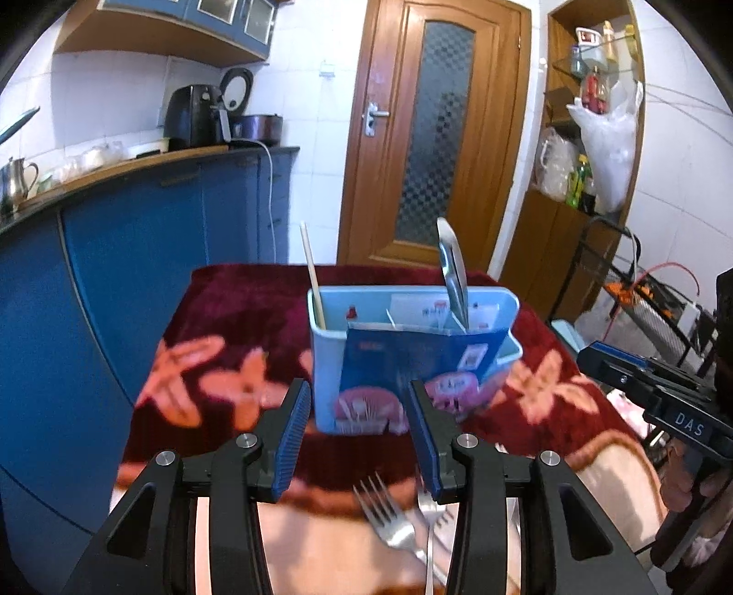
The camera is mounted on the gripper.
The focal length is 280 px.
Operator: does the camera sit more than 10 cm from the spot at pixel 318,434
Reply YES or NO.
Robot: YES
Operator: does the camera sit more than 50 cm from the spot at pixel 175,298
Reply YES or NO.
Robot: YES
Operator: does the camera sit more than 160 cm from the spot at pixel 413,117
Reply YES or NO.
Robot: NO
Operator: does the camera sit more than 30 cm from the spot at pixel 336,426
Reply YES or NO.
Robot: NO
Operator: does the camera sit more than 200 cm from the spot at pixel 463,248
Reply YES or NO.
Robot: NO
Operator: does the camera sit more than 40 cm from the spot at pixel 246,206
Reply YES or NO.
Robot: YES
